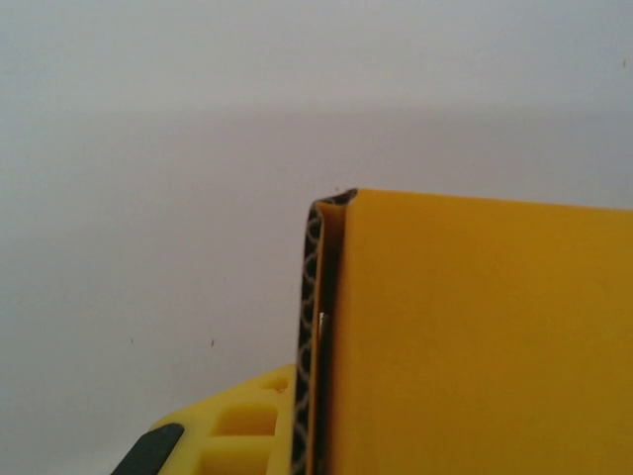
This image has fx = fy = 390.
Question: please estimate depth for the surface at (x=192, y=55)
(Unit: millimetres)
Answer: approx. 185 millimetres

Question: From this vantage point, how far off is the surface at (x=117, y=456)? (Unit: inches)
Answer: approx. 5.2 inches

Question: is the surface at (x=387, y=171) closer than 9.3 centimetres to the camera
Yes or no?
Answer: no

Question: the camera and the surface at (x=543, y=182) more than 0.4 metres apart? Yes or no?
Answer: no

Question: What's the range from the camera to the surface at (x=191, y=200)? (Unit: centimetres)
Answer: approx. 16.4 centimetres

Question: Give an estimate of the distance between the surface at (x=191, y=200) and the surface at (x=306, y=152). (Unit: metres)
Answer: approx. 0.057 metres

